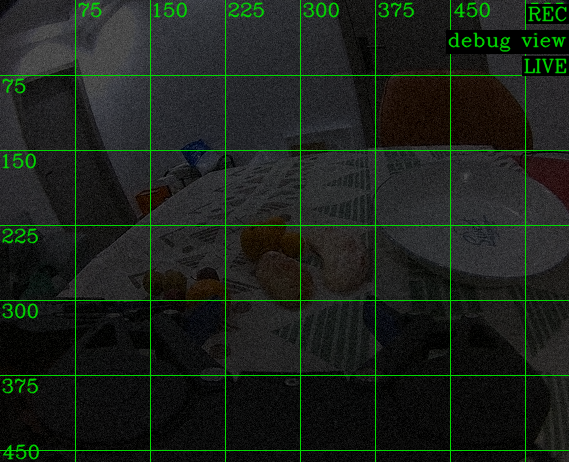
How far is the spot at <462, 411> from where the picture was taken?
~3.7 centimetres
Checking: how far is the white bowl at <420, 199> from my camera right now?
~27.0 centimetres
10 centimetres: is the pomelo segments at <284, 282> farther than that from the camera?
yes
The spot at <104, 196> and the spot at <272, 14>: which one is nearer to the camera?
the spot at <272, 14>
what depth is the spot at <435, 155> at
~40.2 centimetres
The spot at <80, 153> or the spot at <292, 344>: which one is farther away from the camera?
the spot at <80, 153>
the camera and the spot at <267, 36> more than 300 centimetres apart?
no
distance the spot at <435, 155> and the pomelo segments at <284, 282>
~36.3 centimetres
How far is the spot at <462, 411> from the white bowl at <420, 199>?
~26.6 centimetres
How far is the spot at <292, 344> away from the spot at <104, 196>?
~292.7 centimetres
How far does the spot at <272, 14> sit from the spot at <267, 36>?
~16.9 centimetres
